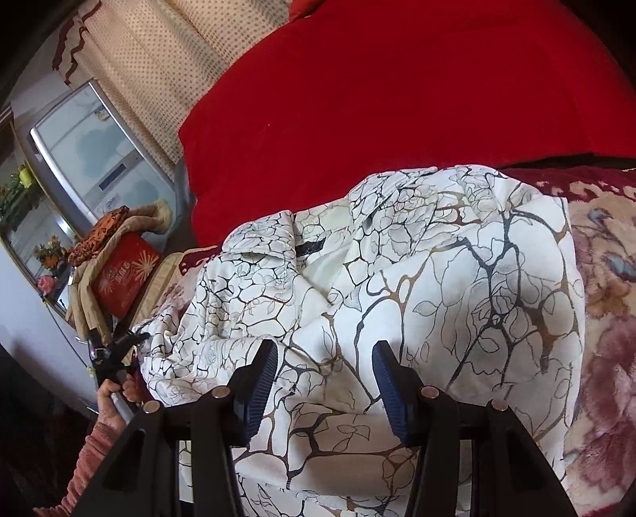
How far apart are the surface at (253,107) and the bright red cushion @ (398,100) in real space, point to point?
14.7 inches

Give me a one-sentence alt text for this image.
A gripper's two black fingers reach toward a crumpled white patterned cloth on a floral bed cover, with another hand-held gripper at the left.

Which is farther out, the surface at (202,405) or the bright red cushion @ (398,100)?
the bright red cushion @ (398,100)

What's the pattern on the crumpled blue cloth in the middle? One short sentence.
The crumpled cloth is white, not blue, and has a branching pattern of dark and brown lines with leaves and flowers.

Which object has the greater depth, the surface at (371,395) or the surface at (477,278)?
the surface at (371,395)

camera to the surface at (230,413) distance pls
2.7 inches

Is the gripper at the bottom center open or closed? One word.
Open

